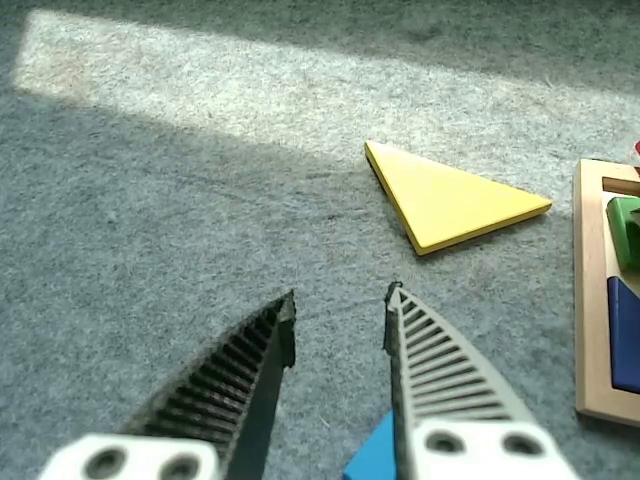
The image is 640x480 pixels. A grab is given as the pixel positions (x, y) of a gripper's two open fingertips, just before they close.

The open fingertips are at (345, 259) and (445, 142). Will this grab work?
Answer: No

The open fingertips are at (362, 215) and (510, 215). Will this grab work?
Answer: No

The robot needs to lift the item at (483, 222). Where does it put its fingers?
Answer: [[410, 276], [458, 162]]

